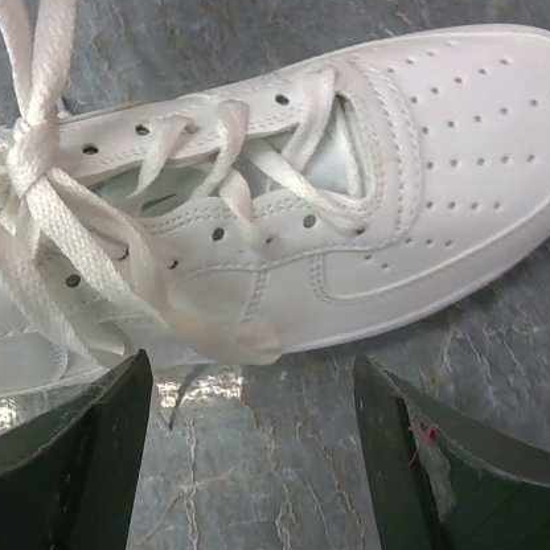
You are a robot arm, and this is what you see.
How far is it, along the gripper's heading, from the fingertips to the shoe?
2.7 centimetres

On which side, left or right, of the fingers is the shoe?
right

